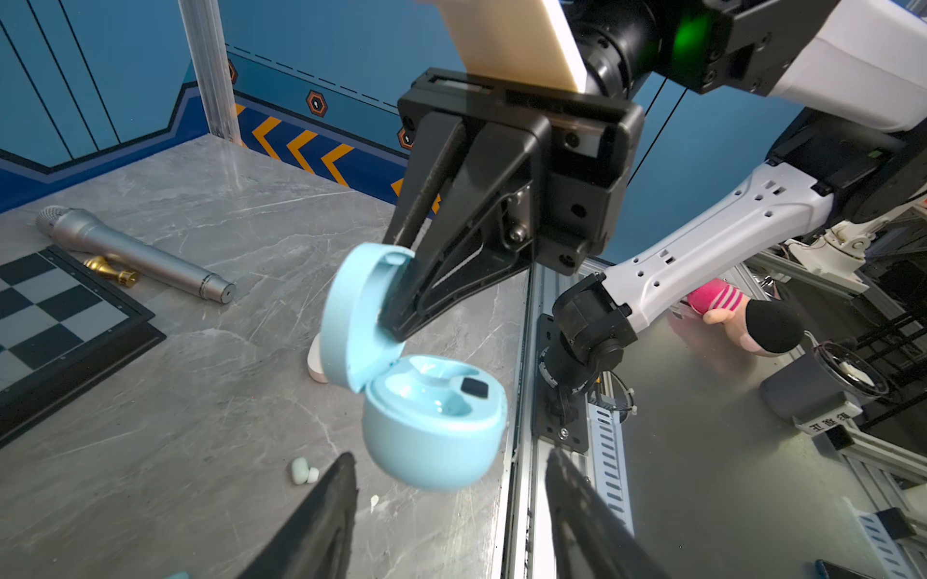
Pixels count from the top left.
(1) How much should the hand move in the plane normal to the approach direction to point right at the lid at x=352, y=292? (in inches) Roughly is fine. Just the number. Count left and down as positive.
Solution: [1, -2]
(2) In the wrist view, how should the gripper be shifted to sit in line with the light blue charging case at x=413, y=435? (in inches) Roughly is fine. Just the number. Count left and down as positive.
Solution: [0, -1]
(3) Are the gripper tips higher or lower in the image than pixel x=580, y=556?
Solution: higher
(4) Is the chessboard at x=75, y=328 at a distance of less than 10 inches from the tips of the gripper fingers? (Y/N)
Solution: N
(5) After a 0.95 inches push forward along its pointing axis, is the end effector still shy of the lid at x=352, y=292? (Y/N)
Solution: N
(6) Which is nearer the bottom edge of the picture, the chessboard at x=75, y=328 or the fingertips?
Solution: the fingertips
